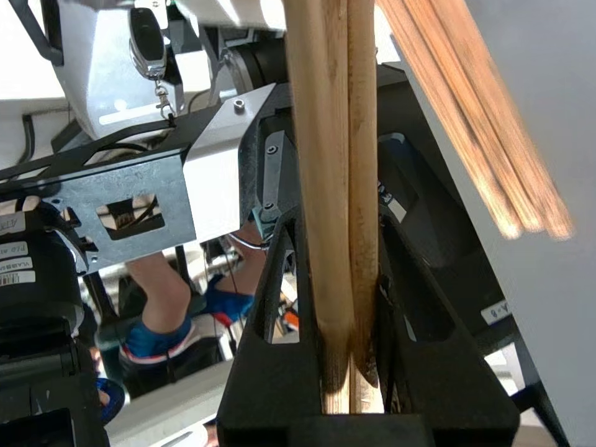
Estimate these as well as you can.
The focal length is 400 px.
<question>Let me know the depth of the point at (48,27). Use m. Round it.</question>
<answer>around 0.49 meters</answer>
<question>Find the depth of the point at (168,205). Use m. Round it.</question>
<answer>around 0.37 meters</answer>
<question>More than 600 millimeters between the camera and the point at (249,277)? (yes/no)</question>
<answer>yes</answer>
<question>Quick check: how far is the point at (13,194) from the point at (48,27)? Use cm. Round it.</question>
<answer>around 30 centimeters</answer>
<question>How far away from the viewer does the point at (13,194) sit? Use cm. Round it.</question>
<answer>around 30 centimeters</answer>
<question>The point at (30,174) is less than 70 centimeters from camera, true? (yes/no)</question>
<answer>yes</answer>
